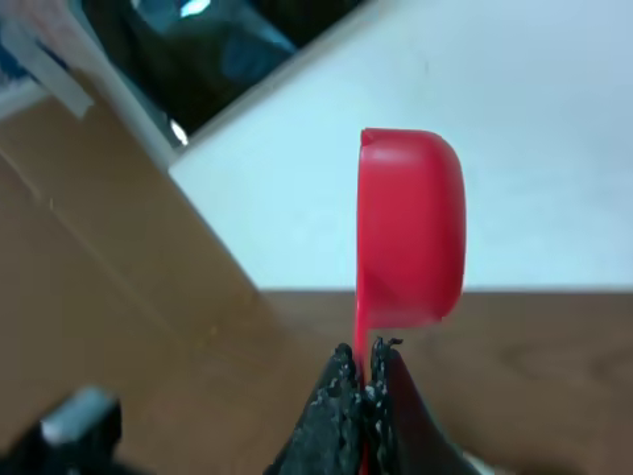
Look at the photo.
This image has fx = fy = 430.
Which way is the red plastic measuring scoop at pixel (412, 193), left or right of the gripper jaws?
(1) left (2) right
(2)
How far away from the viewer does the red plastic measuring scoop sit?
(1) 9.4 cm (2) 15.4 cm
(1)
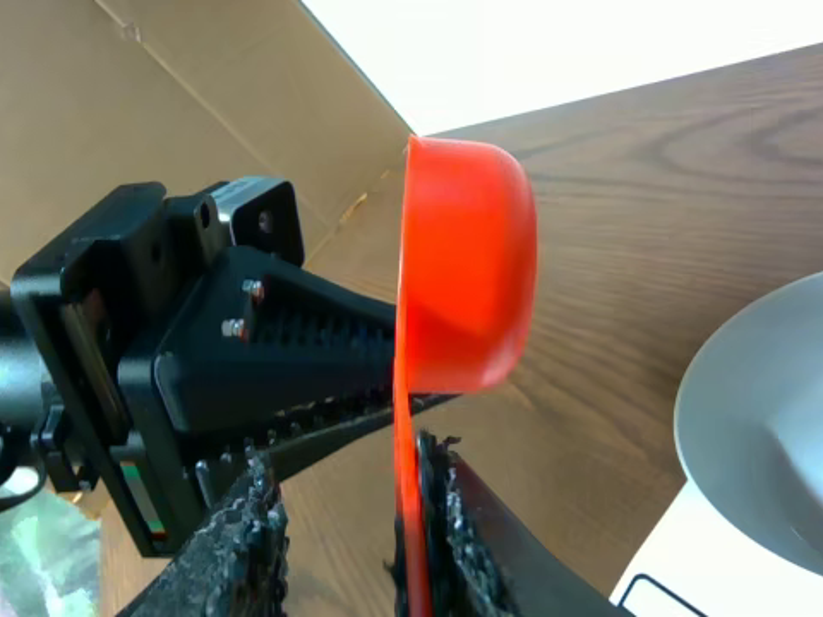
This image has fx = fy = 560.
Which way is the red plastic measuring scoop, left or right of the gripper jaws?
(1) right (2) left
(1)
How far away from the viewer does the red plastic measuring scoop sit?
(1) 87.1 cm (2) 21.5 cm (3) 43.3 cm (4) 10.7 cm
(4)
